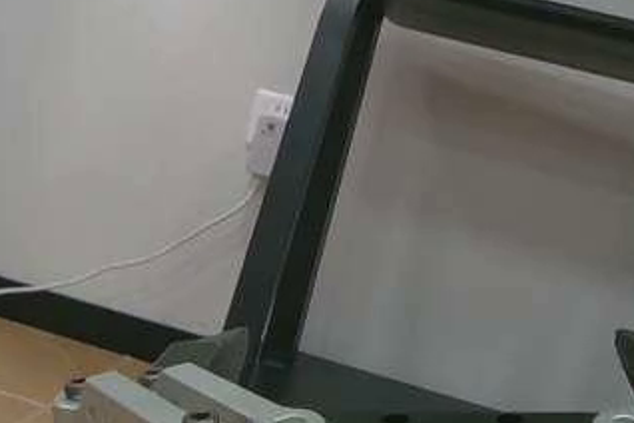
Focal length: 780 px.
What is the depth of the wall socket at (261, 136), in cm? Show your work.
True size: about 12.3 cm
Edge pixels: (251, 173), (275, 93)
Size in the image = sqrt((275 - 251)^2 + (173 - 93)^2) = 84 px
Distance = focal length * true size / size in the image = 780 * 12.3 / 84 = 114.2 cm
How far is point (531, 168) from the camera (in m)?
1.11
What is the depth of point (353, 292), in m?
1.14
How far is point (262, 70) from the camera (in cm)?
114.6
